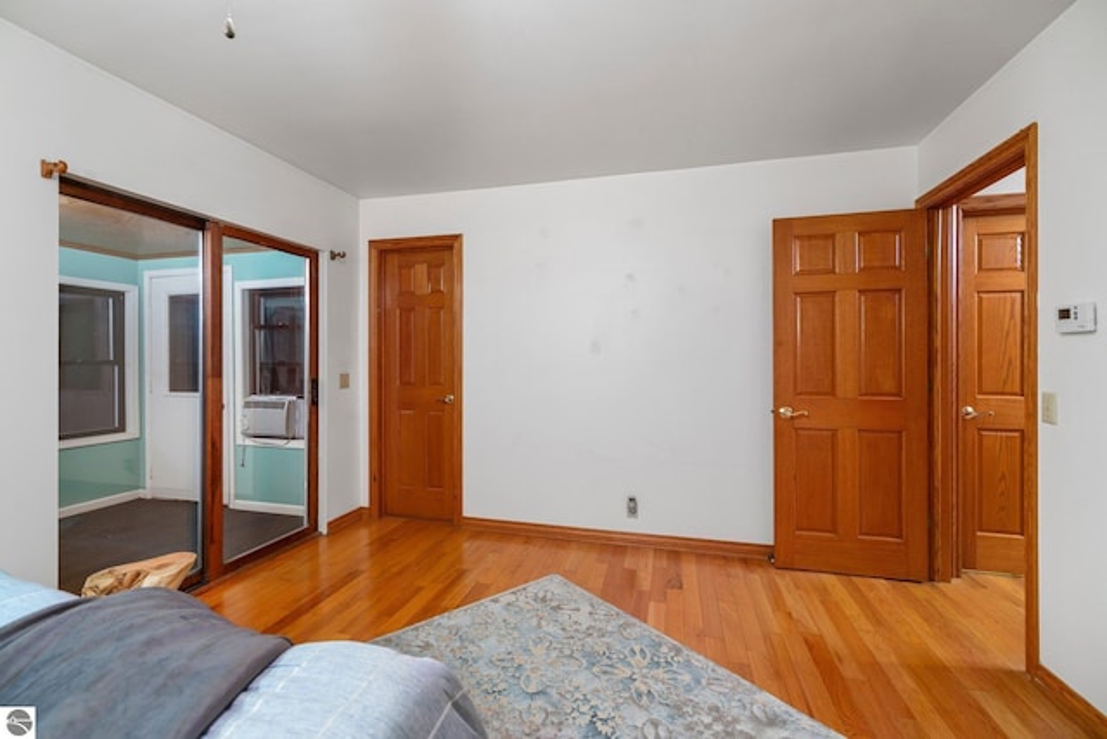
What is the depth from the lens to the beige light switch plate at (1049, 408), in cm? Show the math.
Edges: (1049, 391), (1049, 425)
Physical size parallel to the image plane ≈ 13.3 cm
Size in the image = 425 − 391 = 34 px
Focal length ≈ 490 px
Depth = focal length × physical size / size in the image = 490 × 13.3 / 34 = 191.7 cm
